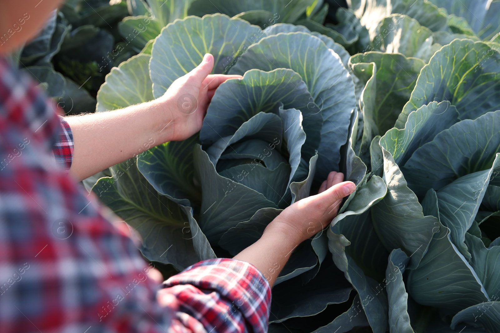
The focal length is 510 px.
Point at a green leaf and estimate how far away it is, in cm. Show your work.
Location: (316, 81)
Opposite edges: (277, 34), (346, 138)
Size in the image = √((346 − 277)² + (138 − 34)²) = 125 px
True size ≈ 20.9 cm
Distance = focal length × true size / size in the image = 510 × 20.9 / 125 = 85.3 cm
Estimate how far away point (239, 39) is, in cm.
89.5
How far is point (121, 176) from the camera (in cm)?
85.7
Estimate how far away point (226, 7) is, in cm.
112.2
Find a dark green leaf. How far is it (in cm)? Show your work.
Location: (198, 44)
Opposite edges: (150, 67), (258, 27)
Size in the image = √((258 − 150)² + (67 − 27)²) = 115 px
True size ≈ 20.1 cm
Distance = focal length × true size / size in the image = 510 × 20.1 / 115 = 89.1 cm
